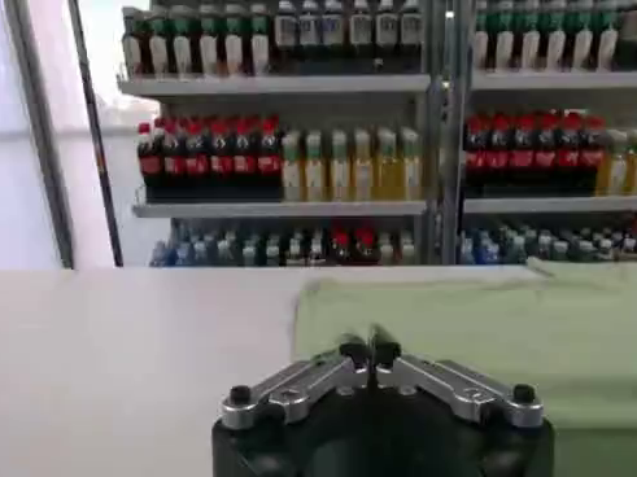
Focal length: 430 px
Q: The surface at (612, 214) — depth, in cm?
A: 147.7 cm.
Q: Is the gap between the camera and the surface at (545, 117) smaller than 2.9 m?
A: Yes.
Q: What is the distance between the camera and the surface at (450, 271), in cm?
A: 58.0 cm.
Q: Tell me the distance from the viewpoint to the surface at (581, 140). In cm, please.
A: 125.1 cm.
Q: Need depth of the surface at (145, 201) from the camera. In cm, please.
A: 133.7 cm.
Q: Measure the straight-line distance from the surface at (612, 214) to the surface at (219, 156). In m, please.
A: 1.375 m.
